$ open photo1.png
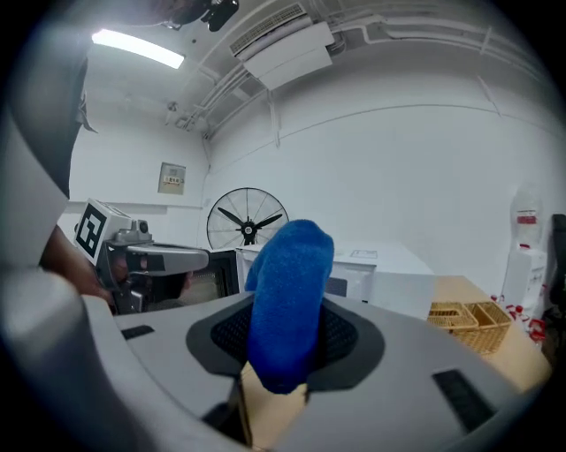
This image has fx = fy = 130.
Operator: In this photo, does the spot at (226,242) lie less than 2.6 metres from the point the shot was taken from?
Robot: yes
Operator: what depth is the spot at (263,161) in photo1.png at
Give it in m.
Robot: 1.61 metres
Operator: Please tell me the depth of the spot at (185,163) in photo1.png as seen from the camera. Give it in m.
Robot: 2.06 metres
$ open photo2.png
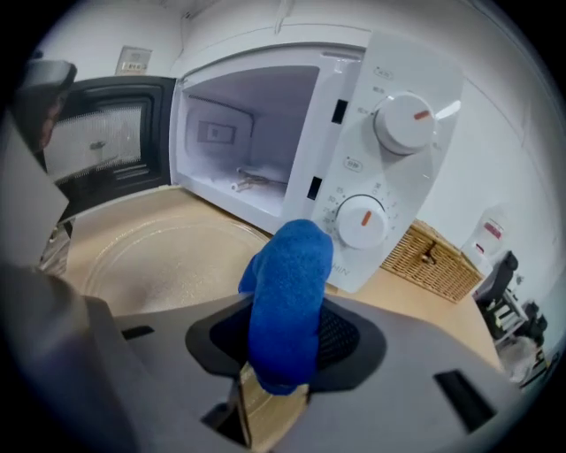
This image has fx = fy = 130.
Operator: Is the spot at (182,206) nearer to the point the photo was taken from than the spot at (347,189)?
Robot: no
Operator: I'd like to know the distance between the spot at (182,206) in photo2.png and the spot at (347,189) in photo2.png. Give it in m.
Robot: 0.28 metres
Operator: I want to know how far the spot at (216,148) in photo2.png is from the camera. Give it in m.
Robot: 0.33 metres
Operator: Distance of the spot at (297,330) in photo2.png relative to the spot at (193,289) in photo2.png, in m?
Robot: 0.12 metres
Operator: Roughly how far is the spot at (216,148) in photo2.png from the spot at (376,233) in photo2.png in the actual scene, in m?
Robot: 0.43 metres
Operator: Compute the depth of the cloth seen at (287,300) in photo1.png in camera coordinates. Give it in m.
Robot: 0.07 metres
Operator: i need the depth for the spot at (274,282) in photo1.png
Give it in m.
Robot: 0.08 metres
